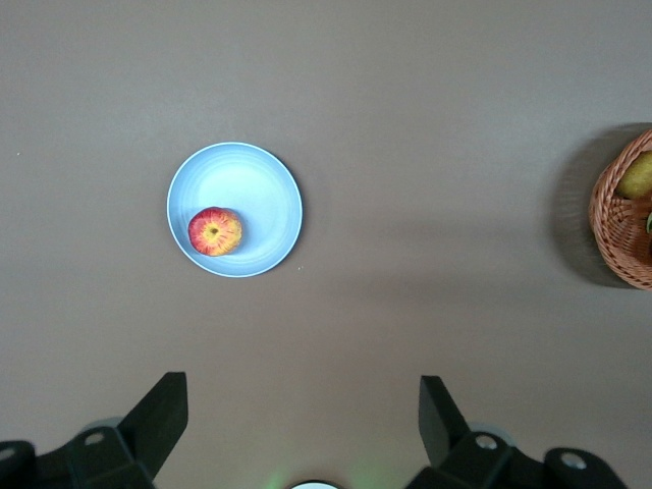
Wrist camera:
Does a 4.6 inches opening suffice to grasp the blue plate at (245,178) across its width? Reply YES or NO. NO
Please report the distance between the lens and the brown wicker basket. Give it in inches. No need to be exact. The estimated depth of the brown wicker basket from the camera is 23 inches.
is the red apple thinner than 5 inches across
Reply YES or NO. YES
